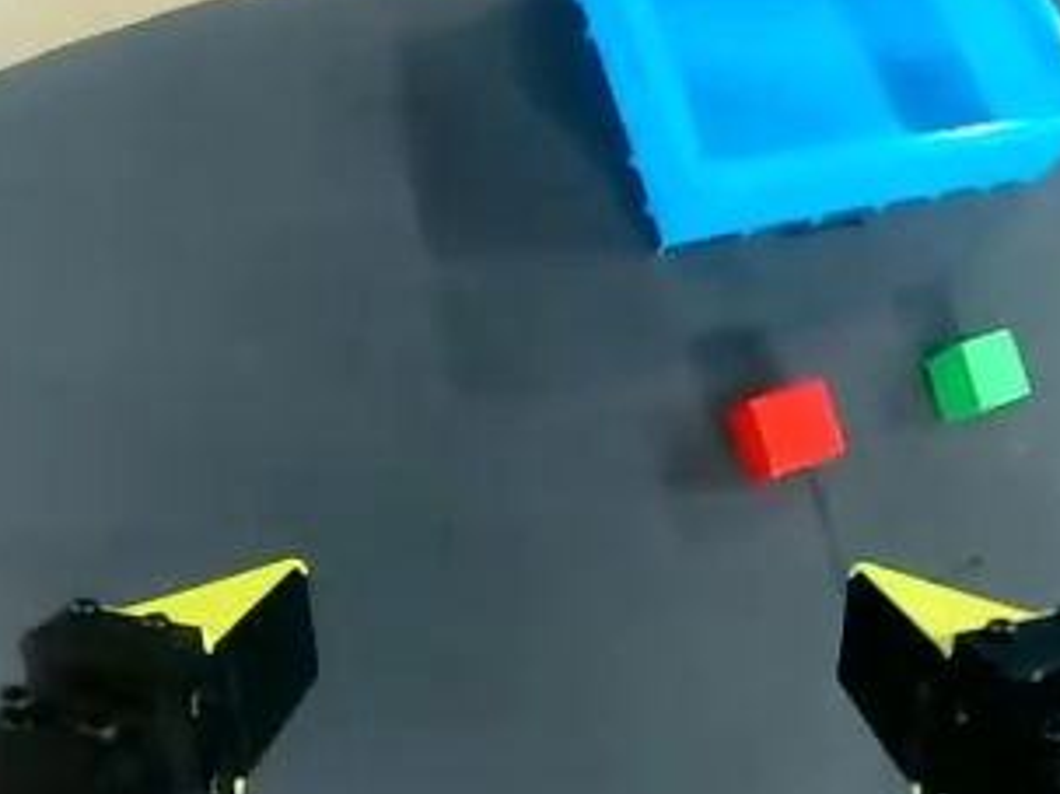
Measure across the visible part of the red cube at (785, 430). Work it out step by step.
Physical span ≈ 3.1 cm
Edge pixels: (772, 390), (800, 473)
Apparent span = √((800 − 772)² + (473 − 390)²) = 88 px
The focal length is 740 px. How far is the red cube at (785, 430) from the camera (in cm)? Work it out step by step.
Distance = focal length × physical span / apparent span = 740 × 3.1 / 88 = 26.1 cm
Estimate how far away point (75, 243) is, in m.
0.276
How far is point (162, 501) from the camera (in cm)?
24.7
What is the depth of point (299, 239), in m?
0.289
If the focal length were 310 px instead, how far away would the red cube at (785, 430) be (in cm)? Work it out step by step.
Distance = focal length × physical span / apparent span = 310 × 3.1 / 88 = 10.9 cm
